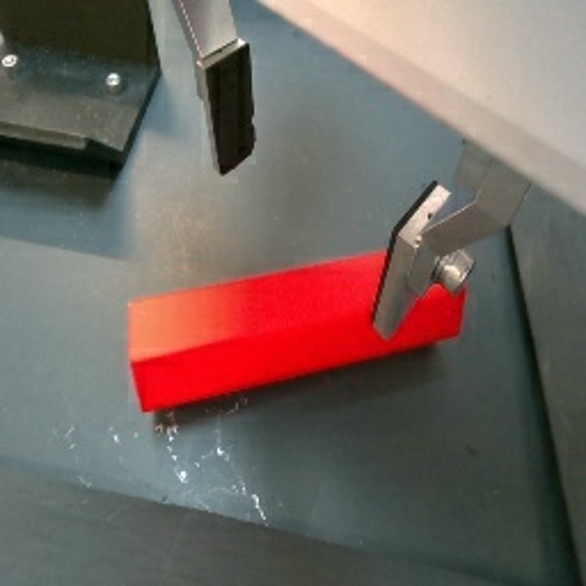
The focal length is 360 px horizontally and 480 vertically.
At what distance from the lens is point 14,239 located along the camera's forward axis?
204mm

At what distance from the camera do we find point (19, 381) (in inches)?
6.76

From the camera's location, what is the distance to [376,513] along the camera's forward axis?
0.515 feet

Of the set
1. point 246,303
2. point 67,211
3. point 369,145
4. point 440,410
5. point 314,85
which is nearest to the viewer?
point 246,303

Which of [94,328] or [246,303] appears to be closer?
[246,303]

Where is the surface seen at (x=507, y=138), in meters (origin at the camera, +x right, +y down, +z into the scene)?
(0.040, -0.021, 0.064)

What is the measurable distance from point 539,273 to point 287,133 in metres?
0.168

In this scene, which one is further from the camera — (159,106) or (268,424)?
(159,106)

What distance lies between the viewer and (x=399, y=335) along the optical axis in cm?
16.5

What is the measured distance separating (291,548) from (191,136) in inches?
7.93

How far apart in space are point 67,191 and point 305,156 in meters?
0.153

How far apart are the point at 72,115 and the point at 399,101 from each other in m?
0.235

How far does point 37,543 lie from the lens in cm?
12.3

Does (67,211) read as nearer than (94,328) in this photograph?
No

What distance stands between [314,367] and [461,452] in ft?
0.258

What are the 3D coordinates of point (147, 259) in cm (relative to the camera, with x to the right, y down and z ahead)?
(-7.9, -1.4, 20.4)

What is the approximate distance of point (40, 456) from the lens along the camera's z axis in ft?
0.520

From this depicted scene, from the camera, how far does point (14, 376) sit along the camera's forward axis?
173 millimetres

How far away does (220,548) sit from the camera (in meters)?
0.132

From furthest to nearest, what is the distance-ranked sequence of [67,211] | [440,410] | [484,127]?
[67,211]
[440,410]
[484,127]

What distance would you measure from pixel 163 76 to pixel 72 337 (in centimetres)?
16.7

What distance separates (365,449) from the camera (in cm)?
16.8

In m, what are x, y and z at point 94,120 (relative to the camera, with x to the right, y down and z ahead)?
(-0.128, -0.087, 0.237)
